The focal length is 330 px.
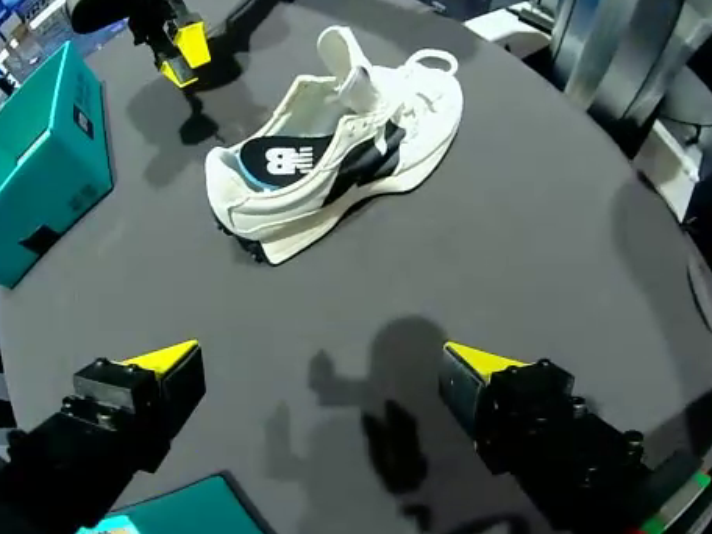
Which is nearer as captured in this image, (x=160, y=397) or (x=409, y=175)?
(x=160, y=397)

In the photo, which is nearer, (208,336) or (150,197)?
(208,336)

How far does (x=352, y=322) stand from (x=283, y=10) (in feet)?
1.894

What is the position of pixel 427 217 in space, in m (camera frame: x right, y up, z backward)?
(0.071, 0.048, -0.323)

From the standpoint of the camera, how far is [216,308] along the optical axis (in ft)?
1.017

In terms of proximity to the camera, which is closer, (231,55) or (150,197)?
(150,197)

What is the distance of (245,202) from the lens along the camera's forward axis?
238 mm

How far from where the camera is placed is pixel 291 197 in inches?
9.80

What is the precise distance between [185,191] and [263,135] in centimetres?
16.4

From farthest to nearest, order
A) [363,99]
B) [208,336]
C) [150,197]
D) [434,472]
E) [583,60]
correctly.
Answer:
[583,60] → [150,197] → [208,336] → [434,472] → [363,99]

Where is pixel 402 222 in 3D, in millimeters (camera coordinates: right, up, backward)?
(46, 44, -323)

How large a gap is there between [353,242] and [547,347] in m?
0.218

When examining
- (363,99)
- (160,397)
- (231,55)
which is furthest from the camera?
(231,55)

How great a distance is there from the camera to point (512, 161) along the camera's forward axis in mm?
334

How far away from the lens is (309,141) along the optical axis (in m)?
0.277

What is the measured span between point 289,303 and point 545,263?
25.8 cm

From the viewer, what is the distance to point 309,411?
275 millimetres

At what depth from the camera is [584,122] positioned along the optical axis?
34.4 cm

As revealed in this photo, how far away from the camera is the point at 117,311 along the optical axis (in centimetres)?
31.4

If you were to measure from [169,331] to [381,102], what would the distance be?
0.306m

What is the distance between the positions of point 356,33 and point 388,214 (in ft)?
1.085

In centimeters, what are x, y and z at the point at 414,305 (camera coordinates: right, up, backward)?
(5.3, -3.5, -29.8)

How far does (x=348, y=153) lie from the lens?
0.828 feet
